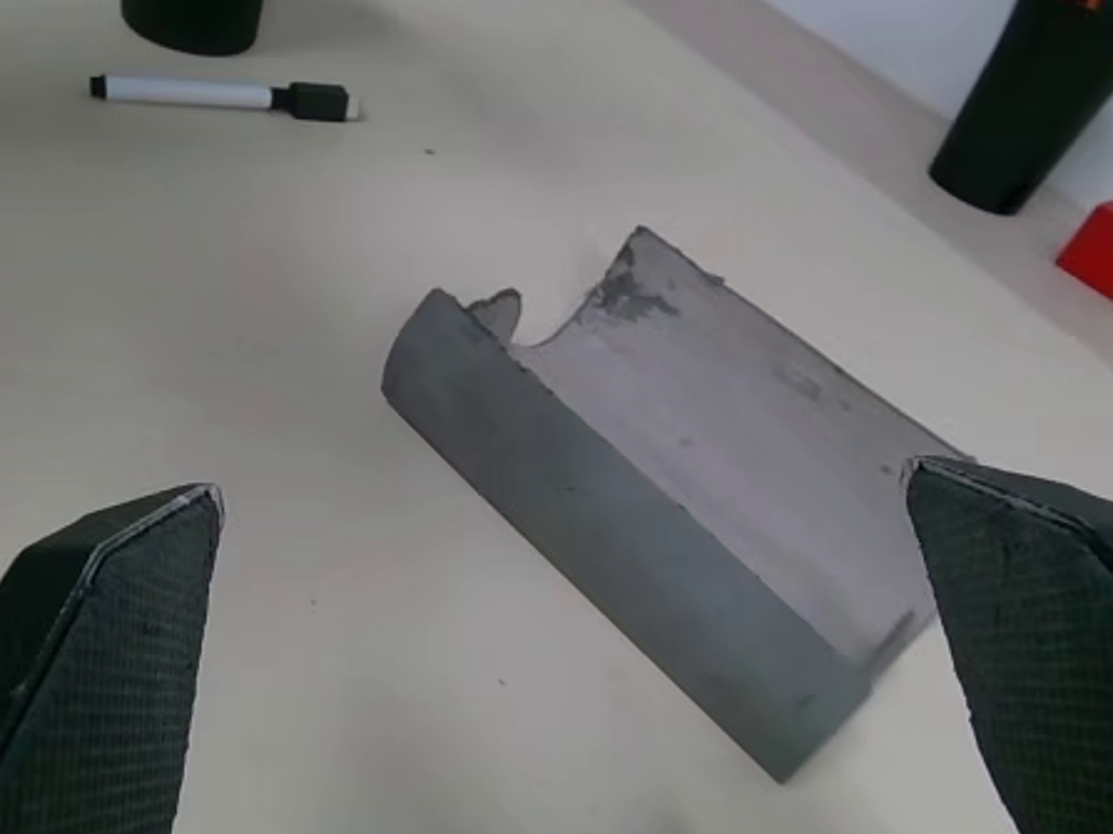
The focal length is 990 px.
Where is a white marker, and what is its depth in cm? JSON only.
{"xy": [309, 100], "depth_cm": 41.1}
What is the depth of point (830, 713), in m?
0.22
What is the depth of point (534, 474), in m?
0.26
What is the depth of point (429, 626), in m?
0.24
